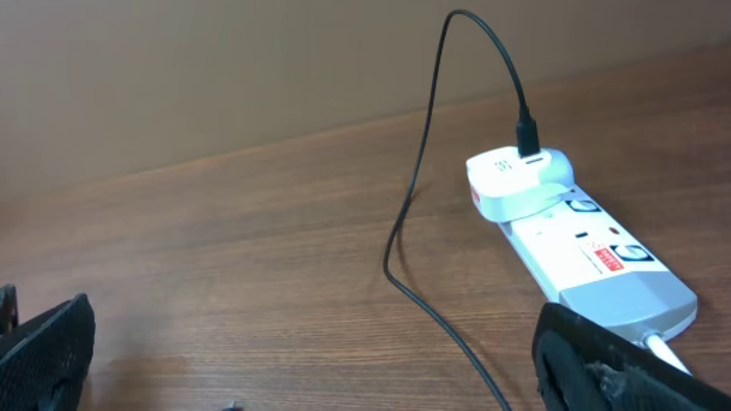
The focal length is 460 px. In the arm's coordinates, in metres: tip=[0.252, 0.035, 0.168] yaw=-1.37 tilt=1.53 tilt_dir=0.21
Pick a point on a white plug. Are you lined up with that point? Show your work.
White plug: at (518, 184)
Where the gripper would land, going straight down: below the picture
Offset right in the picture ≈ 0.107 m
Offset up in the picture ≈ 0.206 m
Picture right, in the arm's axes = (cos(yaw), sin(yaw)) = (cos(-1.37), sin(-1.37)) = (0.199, -0.980)
Picture up, in the arm's axes = (-sin(yaw), cos(yaw)) = (0.980, 0.199)
Move = offset right × picture right + offset up × picture up = 0.107 × (0.199, -0.980) + 0.206 × (0.980, 0.199) = (0.223, -0.064) m
New position = tip + move = (0.252, 0.035) + (0.223, -0.064) = (0.475, -0.029) m
Length of the move = √(0.223² + (-0.064)²) = 0.232 m
Lined up (within 0.02 m)? 0.232 ≥ 0.02, so no
